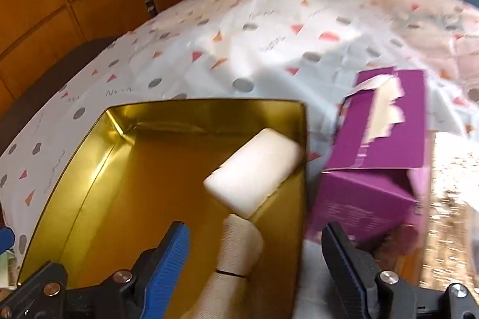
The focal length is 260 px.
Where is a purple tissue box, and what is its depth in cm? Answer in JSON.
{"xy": [378, 157], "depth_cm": 12.3}
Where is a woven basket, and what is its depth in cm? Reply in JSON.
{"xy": [471, 181], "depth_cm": 13.5}
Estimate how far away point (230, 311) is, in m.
0.16
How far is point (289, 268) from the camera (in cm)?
21.3
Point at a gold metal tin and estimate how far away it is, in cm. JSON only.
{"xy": [67, 175], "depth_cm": 26.0}
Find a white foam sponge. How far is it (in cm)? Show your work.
Position in the image: (255, 171)
Endpoints: (235, 151), (276, 189)
Span in pixels = sqrt((276 - 235)**2 + (189 - 151)**2) = 56 px
Actual span ~ 5.9 cm
Distance from the camera = focal length * actual span / span in pixels = 260 * 5.9 / 56 = 27.4 cm
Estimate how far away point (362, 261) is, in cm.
8.6
